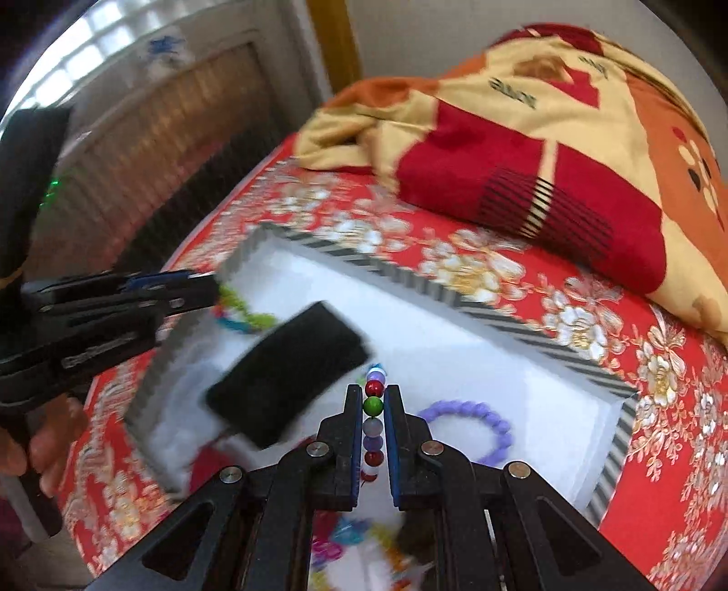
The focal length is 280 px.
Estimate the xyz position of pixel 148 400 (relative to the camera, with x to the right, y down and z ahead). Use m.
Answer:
(-0.188, 0.067, 0.181)

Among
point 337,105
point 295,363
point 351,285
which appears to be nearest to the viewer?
point 295,363

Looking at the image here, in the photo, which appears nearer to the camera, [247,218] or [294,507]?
[294,507]

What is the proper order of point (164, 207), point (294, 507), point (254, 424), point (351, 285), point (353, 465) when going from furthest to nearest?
point (164, 207) > point (351, 285) > point (254, 424) > point (353, 465) > point (294, 507)

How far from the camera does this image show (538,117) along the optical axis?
0.618ft

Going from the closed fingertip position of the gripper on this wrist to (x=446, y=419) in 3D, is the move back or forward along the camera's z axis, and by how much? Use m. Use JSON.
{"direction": "forward", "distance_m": 0.036}

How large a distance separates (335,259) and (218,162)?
1.205ft

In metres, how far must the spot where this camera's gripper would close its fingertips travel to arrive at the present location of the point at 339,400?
0.058

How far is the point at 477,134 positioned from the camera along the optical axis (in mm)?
219

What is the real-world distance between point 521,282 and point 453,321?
0.239ft

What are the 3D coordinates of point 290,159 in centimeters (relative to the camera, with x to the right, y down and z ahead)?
(-10.7, -23.1, 33.9)

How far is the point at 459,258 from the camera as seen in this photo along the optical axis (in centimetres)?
22.0

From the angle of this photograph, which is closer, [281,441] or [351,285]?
[281,441]

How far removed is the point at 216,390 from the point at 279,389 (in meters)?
0.040

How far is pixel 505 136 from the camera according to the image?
0.686 ft

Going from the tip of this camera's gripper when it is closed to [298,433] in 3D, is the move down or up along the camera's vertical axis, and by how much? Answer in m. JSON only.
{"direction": "down", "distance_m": 0.038}

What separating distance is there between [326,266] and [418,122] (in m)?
0.182

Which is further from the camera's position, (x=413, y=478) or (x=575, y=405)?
(x=575, y=405)

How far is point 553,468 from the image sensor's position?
0.446ft

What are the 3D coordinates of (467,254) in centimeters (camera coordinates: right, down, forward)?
(8.5, -5.7, 22.0)

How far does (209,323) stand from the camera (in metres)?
0.218

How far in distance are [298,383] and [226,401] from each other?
0.152 ft

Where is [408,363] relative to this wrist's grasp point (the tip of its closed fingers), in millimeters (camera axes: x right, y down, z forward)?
(27, -9, 56)

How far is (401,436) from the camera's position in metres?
0.087

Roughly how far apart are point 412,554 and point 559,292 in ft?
0.718

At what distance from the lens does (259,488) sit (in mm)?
64

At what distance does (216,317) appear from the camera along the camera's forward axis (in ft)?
0.725
